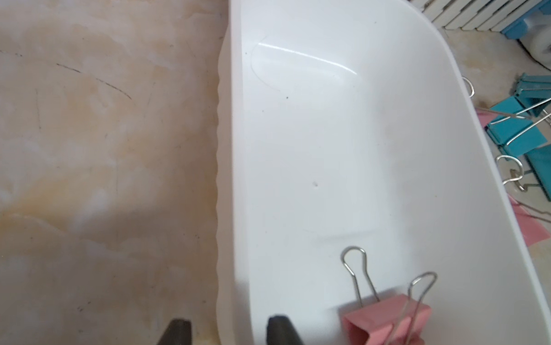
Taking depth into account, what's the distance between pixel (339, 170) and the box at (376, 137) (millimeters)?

49 mm

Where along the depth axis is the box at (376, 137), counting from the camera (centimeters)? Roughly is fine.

26 cm

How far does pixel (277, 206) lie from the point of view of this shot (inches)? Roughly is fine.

8 in

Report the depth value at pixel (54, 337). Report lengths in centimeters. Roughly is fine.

12 cm

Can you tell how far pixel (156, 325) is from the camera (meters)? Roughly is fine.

0.15 m

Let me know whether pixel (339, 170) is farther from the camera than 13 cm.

yes

